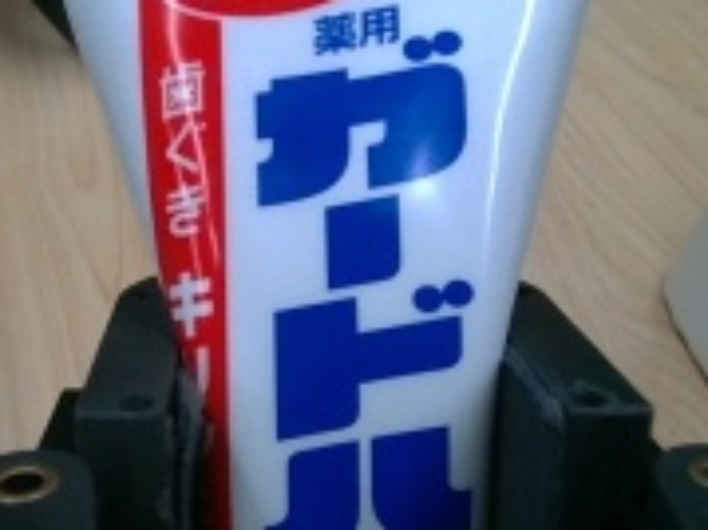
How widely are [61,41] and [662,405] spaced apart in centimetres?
25.0

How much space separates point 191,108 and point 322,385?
2.8 centimetres

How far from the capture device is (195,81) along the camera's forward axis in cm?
7.0

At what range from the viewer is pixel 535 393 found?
0.08 metres

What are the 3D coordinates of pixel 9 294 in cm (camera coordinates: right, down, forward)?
(-10.3, 0.9, 24.8)

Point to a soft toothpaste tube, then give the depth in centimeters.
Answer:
(330, 199), 7.5 centimeters

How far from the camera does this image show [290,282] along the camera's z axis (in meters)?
0.08

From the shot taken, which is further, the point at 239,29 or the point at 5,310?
the point at 5,310

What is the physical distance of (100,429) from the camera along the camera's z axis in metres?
0.07

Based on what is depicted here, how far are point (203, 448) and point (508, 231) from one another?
3.5 cm

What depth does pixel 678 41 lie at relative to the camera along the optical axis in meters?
0.37

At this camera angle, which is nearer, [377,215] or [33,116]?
[377,215]

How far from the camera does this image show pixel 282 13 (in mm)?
69

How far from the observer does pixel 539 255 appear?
11.27 inches

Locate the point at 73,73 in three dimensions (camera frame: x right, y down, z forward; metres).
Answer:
(-0.106, -0.073, 0.317)

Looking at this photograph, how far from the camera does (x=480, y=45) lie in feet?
0.24

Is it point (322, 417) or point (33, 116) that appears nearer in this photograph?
point (322, 417)

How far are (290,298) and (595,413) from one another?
2.7 centimetres
